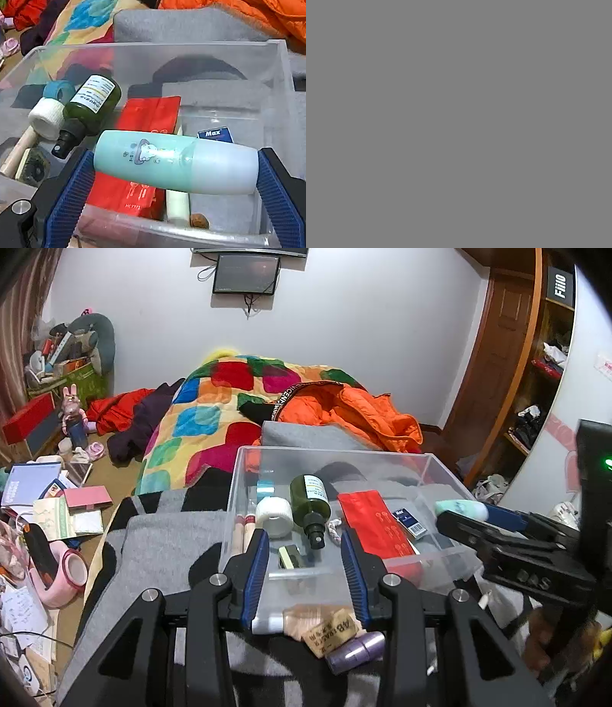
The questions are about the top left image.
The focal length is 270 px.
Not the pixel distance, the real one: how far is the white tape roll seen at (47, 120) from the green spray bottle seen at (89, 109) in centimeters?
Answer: Estimated: 4.6 centimeters.
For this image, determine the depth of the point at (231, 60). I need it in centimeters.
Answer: Close to 21.6 centimeters.
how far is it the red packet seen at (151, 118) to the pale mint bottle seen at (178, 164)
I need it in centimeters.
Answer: 11.9 centimeters or so.
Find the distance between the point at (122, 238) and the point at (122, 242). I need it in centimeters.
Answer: Just about 1.3 centimeters.
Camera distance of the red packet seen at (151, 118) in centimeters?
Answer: Close to 22.7 centimeters.
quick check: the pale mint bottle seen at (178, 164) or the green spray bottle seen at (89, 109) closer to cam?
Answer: It's the pale mint bottle.
